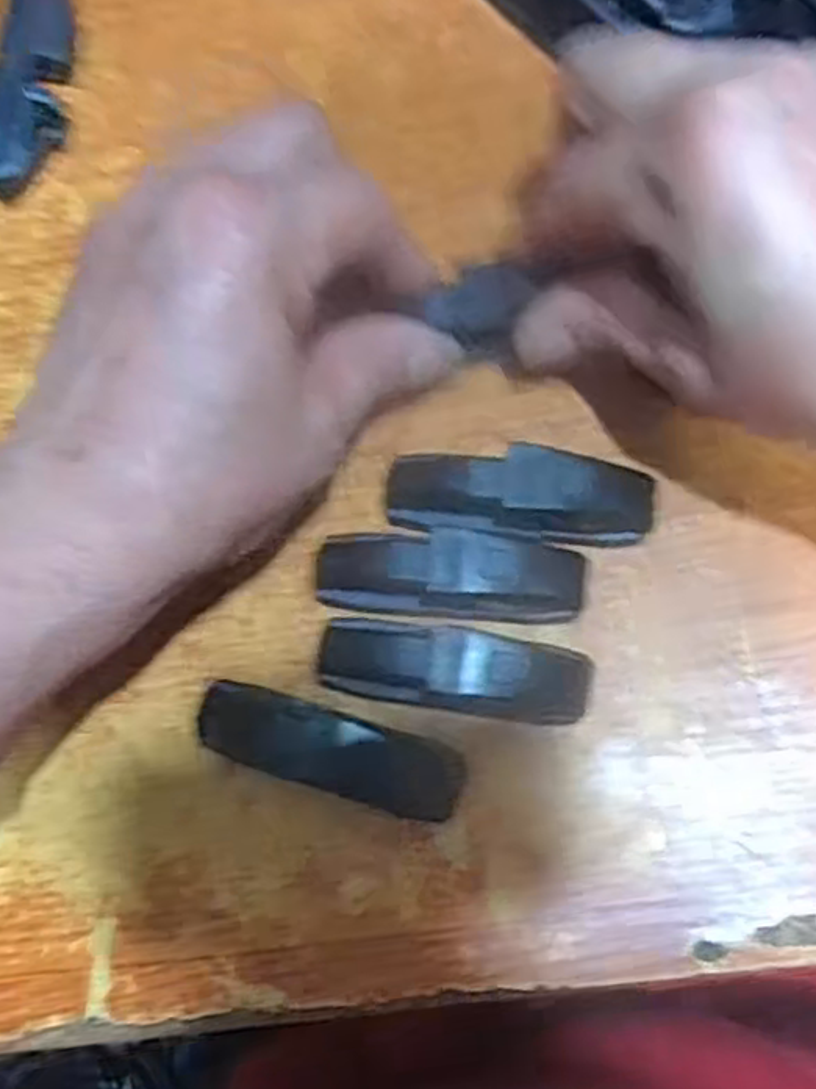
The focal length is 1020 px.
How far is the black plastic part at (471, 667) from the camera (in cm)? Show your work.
Edge pixels: (319, 646), (591, 689)
Actual span ~ 7.4 cm
Span in the image = sqrt((591 - 319)**2 + (689 - 646)**2) = 275 px
Distance from the camera = focal length * actual span / span in the image = 1020 * 7.4 / 275 = 27.4 cm
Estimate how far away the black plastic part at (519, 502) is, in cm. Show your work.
Edge pixels: (387, 476), (655, 507)
Actual span ~ 7.4 cm
Span in the image = sqrt((655 - 387)**2 + (507 - 476)**2) = 270 px
Distance from the camera = focal length * actual span / span in the image = 1020 * 7.4 / 270 = 28.0 cm
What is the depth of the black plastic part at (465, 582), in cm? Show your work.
Edge pixels: (314, 565), (586, 584)
Actual span ~ 7.4 cm
Span in the image = sqrt((586 - 314)**2 + (584 - 565)**2) = 273 px
Distance from the camera = focal length * actual span / span in the image = 1020 * 7.4 / 273 = 27.6 cm
